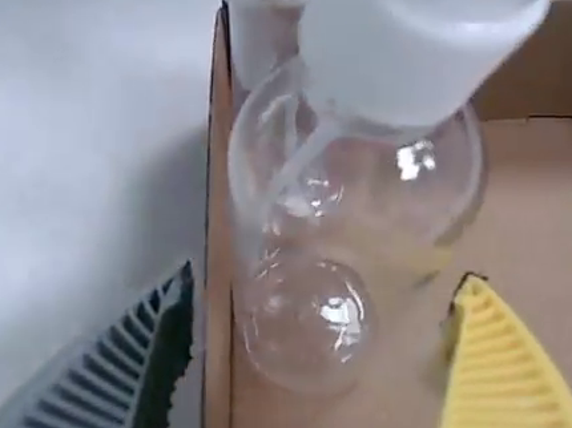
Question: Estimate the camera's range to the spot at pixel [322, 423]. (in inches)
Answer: roughly 6.7 inches

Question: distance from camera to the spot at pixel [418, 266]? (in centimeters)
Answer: roughly 19.5 centimeters

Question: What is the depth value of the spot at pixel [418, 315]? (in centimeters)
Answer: roughly 18.8 centimeters

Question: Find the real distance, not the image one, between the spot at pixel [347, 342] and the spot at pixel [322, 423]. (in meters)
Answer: roughly 0.025 meters

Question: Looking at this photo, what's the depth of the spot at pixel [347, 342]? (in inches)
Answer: roughly 7.1 inches

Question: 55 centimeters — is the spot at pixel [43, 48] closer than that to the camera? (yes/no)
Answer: yes

